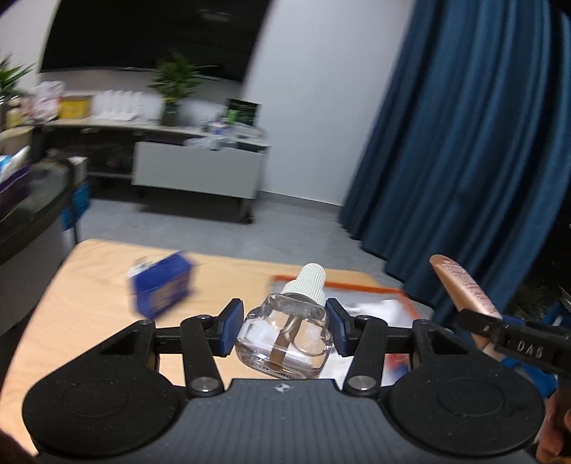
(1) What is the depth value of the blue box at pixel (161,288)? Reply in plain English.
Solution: I'd say 0.29 m.
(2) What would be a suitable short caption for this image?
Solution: Robot gripper working above a table
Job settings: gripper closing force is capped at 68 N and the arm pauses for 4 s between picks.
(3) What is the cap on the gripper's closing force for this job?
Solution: The gripper's closing force is capped at 68 N.
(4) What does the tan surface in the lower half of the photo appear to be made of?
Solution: Light-coloured wood
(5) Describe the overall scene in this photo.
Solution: A black gripper reaches over a light tan table in a bright room, with a rounded, pale-topped item between its fingers. A small blue box and a white container sit on the table, and a hand holds another object at the right. Long blue curtains and a cluttered desk with a plant are in the background.
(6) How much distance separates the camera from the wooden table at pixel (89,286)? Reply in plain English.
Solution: About 0.30 m.
